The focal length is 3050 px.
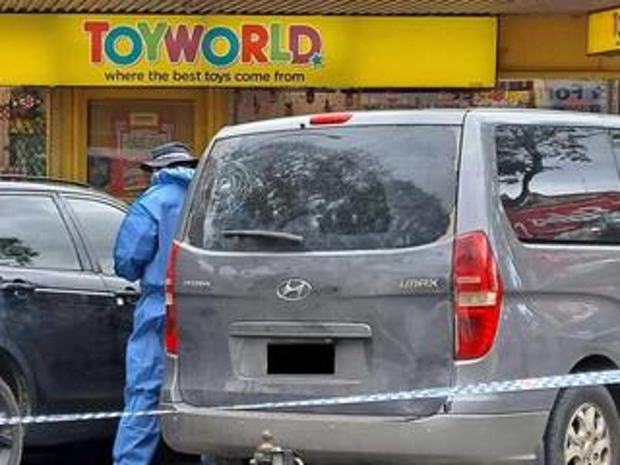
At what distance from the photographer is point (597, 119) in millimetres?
14967

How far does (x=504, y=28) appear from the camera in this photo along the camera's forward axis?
2956 cm

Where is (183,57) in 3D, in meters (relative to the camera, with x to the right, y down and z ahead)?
(-1.13, -1.56, 27.17)

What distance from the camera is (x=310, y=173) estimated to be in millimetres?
14168

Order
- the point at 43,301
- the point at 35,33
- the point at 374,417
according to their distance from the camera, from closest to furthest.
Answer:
the point at 374,417
the point at 43,301
the point at 35,33

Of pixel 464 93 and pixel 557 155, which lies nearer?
pixel 557 155

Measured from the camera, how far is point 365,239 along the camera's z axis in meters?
13.7

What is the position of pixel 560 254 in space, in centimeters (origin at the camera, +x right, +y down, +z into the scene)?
(114, 10, 1386)

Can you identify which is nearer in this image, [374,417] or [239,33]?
[374,417]

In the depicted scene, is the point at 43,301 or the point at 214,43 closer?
the point at 43,301

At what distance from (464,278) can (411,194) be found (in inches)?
24.8

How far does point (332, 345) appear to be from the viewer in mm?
13770

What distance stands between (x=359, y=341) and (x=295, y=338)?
405mm

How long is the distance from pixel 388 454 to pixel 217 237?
5.74 feet

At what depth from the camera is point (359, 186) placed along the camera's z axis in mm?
13887

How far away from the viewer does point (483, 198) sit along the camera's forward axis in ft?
43.8

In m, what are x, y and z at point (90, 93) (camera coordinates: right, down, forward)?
(-2.09, -1.32, 28.87)

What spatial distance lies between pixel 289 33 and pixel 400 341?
47.9 ft

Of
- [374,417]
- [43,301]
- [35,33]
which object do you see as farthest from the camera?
[35,33]

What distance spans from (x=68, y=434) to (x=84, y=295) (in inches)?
32.3

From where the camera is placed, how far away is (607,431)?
46.8 feet

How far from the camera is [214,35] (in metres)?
27.3

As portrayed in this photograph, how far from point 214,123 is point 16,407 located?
13348 mm
